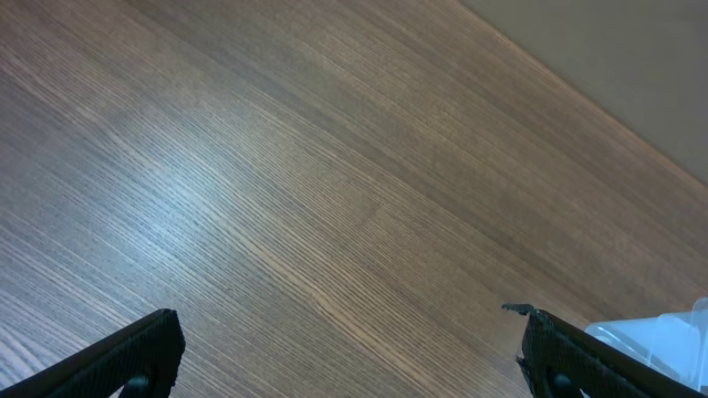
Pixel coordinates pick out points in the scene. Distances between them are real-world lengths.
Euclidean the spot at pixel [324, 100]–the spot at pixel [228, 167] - 4.2 inches.
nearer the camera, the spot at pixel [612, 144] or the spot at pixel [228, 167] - The spot at pixel [228, 167].
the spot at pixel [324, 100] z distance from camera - 12.9 inches.
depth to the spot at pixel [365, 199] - 11.9 inches.
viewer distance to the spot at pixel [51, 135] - 10.2 inches.
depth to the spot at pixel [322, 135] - 12.4 inches.
